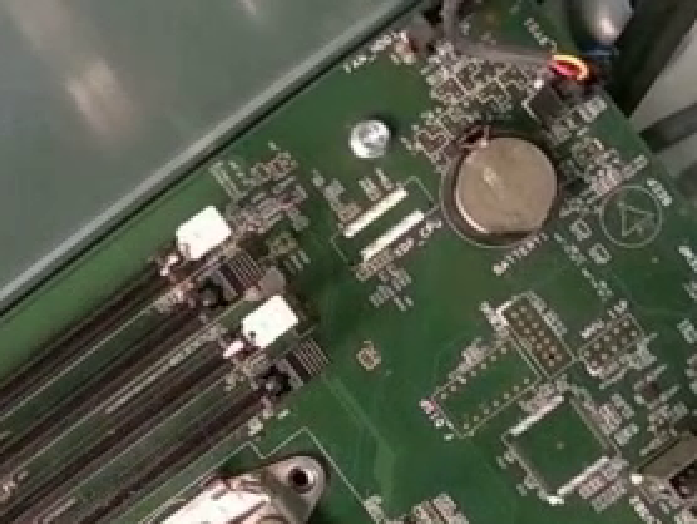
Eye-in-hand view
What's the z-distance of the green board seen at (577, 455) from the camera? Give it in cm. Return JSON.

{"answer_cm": 20.7}

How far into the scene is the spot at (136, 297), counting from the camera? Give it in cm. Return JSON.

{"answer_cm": 19.4}

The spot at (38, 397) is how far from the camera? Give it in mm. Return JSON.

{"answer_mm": 190}

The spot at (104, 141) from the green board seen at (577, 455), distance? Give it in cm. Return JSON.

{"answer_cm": 11.5}

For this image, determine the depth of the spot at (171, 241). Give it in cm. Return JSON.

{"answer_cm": 19.2}

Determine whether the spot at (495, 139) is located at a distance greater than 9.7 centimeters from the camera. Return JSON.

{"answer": true}

